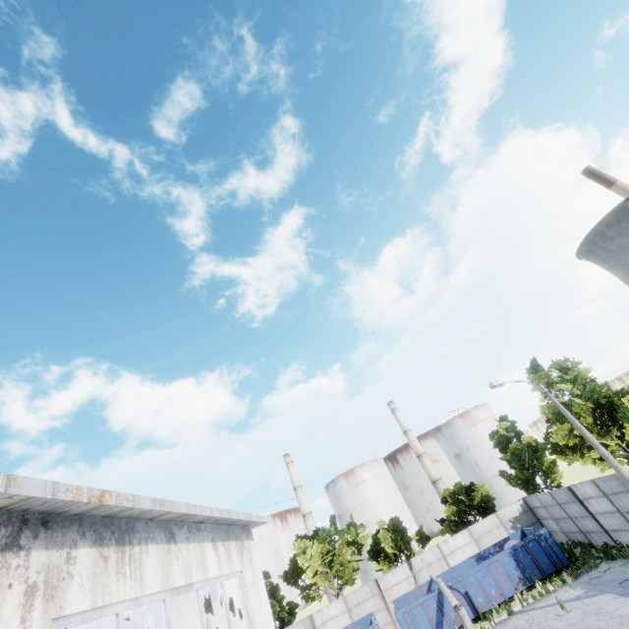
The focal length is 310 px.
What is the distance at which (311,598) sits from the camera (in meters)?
30.8

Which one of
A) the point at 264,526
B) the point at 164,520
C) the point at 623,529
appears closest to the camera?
the point at 164,520

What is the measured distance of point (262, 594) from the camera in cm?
824

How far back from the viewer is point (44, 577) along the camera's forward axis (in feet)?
10.9

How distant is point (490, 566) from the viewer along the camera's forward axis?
2103 centimetres

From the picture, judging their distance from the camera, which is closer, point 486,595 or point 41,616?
point 41,616

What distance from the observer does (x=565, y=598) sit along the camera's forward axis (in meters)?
17.0

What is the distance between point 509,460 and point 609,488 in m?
14.1

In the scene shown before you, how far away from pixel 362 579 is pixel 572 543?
136 ft

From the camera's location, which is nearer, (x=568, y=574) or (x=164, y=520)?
(x=164, y=520)

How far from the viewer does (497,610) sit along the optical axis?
19422 mm

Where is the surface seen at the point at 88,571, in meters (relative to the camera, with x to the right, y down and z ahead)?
(-2.75, 3.13, 3.84)

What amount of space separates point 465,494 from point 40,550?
3691 centimetres

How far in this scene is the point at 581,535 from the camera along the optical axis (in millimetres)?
22672

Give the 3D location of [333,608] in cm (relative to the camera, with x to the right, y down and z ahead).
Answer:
(161, 2471, 2641)

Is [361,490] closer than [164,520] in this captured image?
No

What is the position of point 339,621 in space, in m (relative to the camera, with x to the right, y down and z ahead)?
(2.06, 25.30, 25.91)

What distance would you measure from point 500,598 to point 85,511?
88.4ft

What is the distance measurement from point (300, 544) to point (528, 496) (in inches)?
853

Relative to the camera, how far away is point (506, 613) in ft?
60.4

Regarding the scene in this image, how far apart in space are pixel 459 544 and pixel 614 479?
15204 millimetres

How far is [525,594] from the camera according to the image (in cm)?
1980

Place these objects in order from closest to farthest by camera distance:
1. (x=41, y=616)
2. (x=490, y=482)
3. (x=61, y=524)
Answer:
1. (x=41, y=616)
2. (x=61, y=524)
3. (x=490, y=482)
